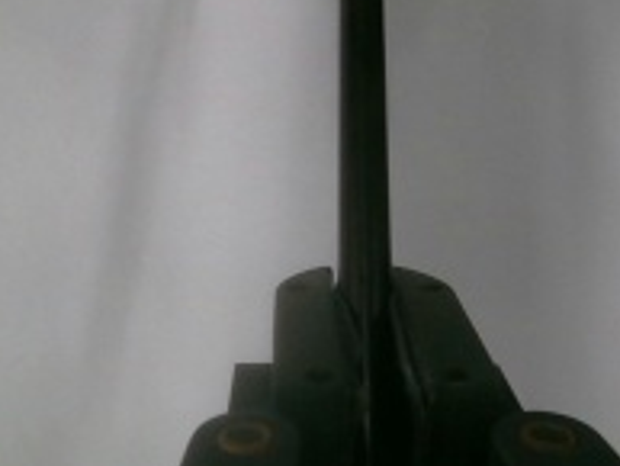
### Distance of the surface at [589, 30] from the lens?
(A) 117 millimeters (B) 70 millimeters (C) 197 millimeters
(C)

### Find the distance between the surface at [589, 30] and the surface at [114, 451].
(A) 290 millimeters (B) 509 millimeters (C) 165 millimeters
(C)

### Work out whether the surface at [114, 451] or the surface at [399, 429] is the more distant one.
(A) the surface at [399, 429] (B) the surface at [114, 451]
(B)

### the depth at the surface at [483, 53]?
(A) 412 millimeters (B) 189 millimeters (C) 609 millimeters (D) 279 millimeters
(B)

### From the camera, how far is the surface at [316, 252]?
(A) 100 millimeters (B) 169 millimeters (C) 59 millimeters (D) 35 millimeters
(B)

